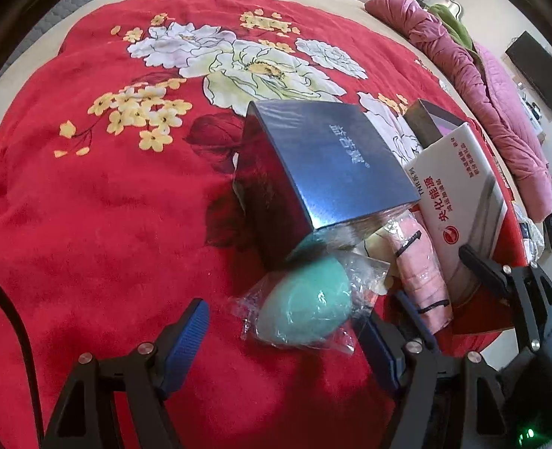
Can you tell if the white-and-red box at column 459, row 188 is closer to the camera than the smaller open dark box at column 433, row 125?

yes

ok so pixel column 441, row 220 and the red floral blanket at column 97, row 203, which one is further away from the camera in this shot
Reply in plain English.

Measured from the camera, the farther of pixel column 441, row 220 and the red floral blanket at column 97, row 203 is pixel column 441, row 220.

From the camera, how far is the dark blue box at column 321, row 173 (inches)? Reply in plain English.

The camera sees the dark blue box at column 321, row 173 at a depth of 3.6 in.

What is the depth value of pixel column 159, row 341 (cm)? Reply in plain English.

Seen from the camera, pixel column 159, row 341 lies at a depth of 7.4 cm.

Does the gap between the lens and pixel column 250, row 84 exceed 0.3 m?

no

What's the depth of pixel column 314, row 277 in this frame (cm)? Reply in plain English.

Along the camera's viewing axis, pixel column 314, row 277 is 10.6 cm out.

